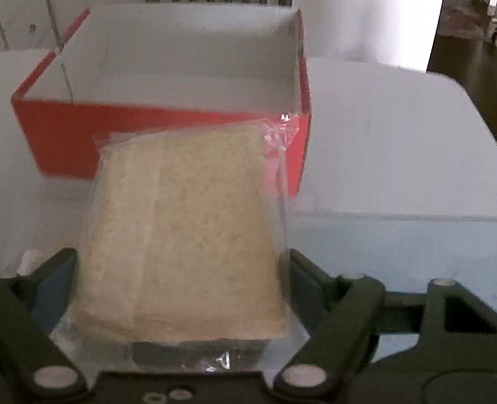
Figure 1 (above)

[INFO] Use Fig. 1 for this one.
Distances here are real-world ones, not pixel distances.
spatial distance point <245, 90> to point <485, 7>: 2864 mm.
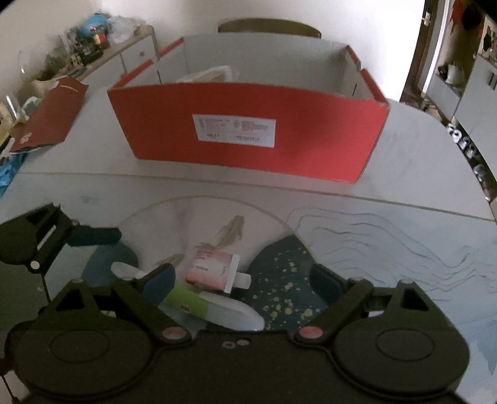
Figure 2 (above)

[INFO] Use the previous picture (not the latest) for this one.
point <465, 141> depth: 483 mm.
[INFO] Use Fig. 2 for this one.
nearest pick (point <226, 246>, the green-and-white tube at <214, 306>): The green-and-white tube at <214, 306>.
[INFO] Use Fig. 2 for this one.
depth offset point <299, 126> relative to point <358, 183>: -50 mm.
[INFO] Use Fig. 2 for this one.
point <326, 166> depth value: 230 mm.
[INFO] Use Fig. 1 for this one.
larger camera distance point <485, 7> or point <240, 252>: Point <485, 7>.
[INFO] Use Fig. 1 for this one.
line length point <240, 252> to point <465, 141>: 457 mm.
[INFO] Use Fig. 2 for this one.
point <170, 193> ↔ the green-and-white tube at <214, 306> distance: 139 mm.
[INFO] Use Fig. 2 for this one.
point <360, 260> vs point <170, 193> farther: Point <170, 193>.
